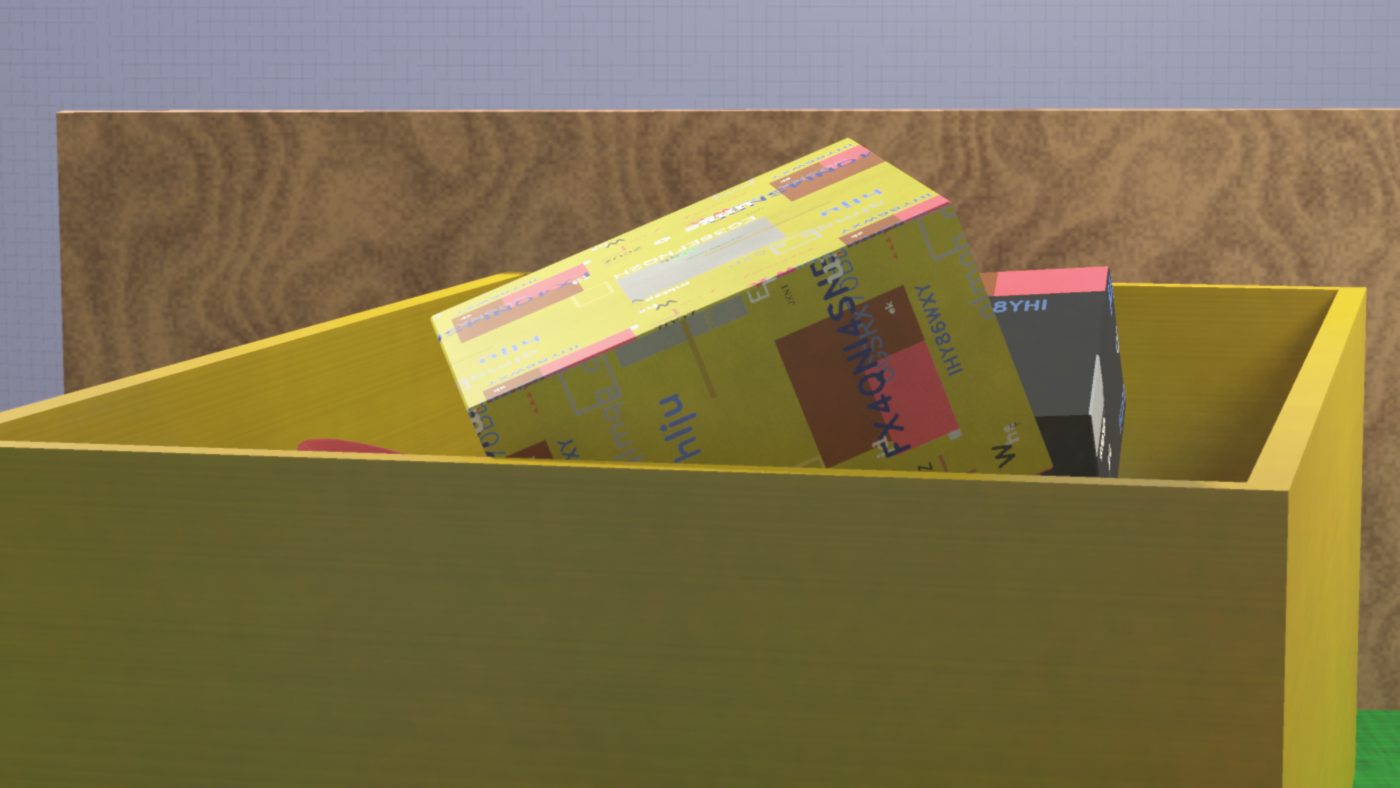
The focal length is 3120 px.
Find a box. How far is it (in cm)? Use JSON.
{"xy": [757, 337], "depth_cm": 89.3}
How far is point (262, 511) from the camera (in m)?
0.880
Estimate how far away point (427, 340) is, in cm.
133.6
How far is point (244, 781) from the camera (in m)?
0.892
